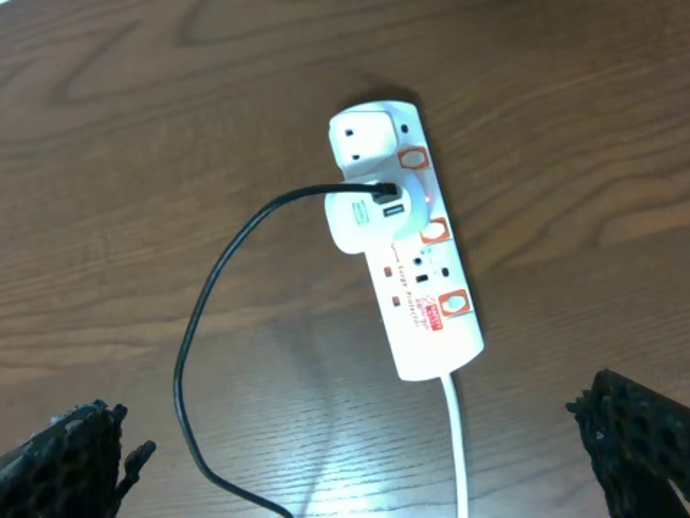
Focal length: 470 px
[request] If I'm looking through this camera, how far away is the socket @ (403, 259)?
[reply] 34.1 centimetres.
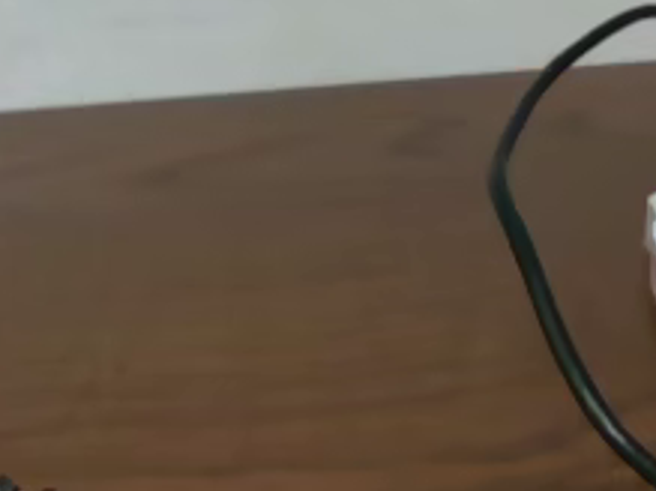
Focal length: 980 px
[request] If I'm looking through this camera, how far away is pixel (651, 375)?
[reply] 34.8 centimetres.
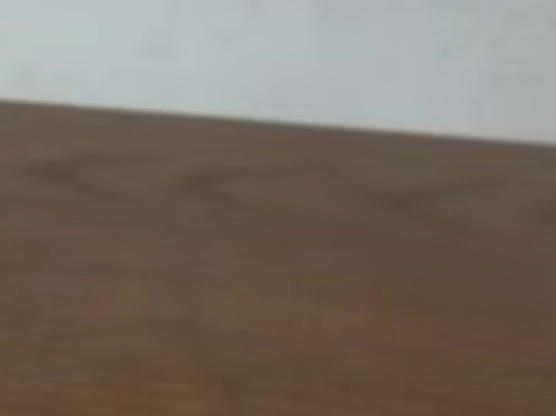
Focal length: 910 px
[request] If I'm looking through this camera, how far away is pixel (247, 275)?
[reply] 45.7 centimetres.
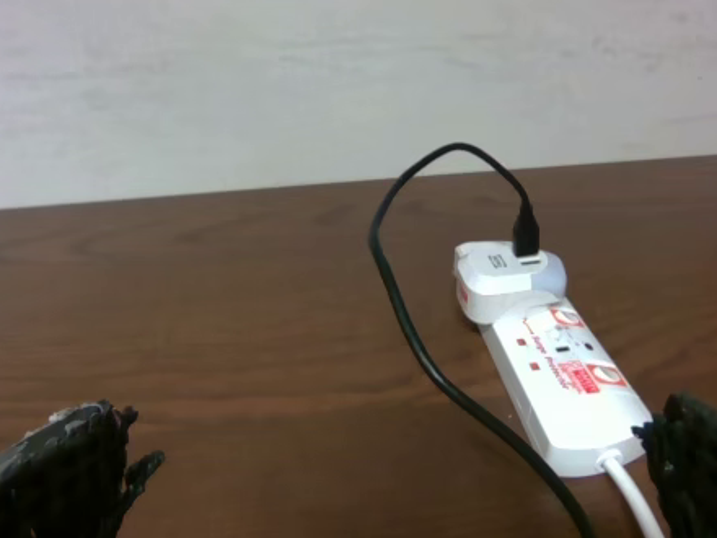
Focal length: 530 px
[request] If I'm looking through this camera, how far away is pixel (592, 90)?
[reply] 58.4 centimetres.
